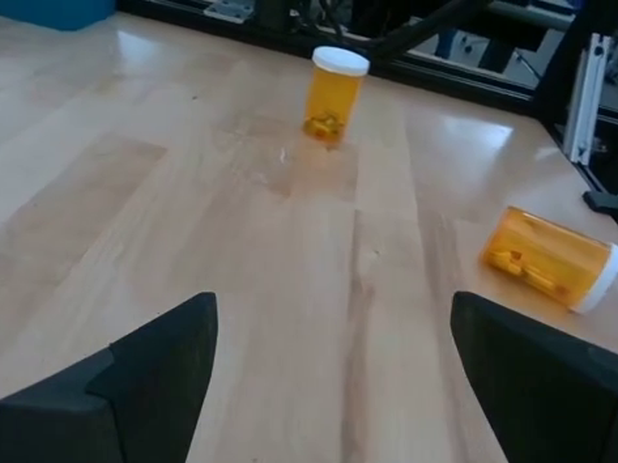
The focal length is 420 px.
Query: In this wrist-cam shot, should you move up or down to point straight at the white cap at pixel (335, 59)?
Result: up
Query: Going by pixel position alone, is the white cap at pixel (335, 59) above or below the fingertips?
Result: above
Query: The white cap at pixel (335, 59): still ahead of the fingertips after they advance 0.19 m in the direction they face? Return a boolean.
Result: true
